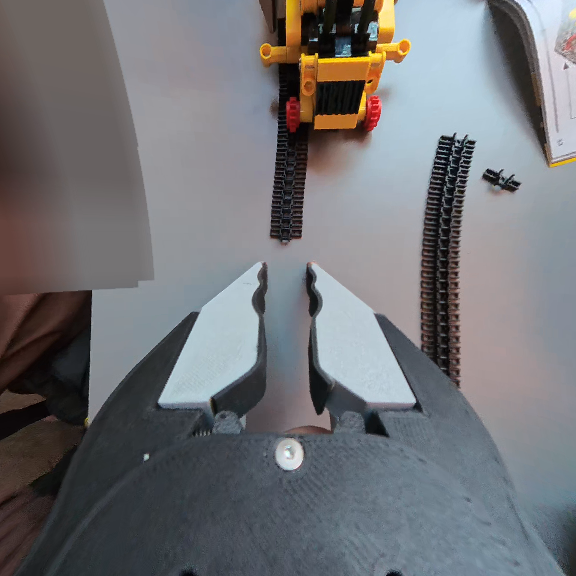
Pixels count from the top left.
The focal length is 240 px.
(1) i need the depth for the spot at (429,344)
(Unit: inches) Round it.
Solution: about 6 in
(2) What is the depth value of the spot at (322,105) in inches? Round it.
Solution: about 5 in
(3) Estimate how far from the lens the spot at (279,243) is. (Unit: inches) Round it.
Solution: about 6 in
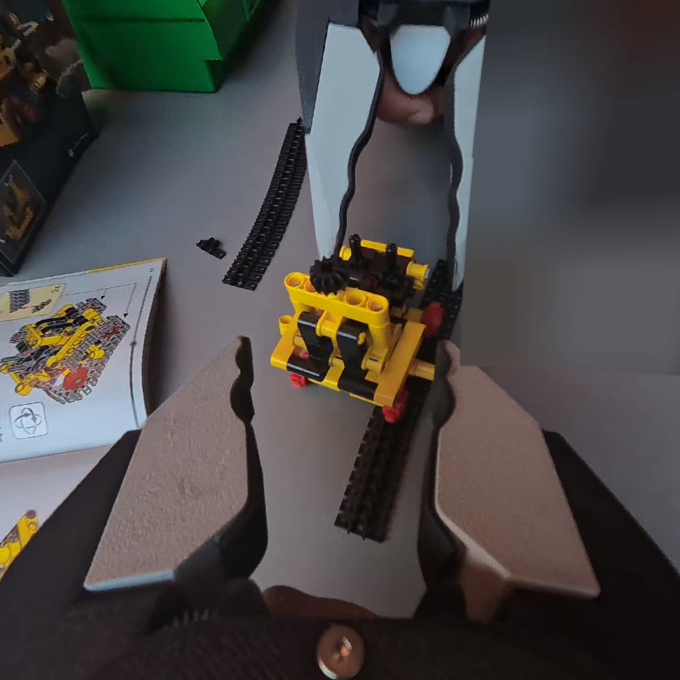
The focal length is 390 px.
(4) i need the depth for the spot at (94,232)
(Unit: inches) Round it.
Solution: about 11 in
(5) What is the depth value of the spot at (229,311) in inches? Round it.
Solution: about 9 in
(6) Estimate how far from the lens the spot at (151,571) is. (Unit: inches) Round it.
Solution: about 2 in
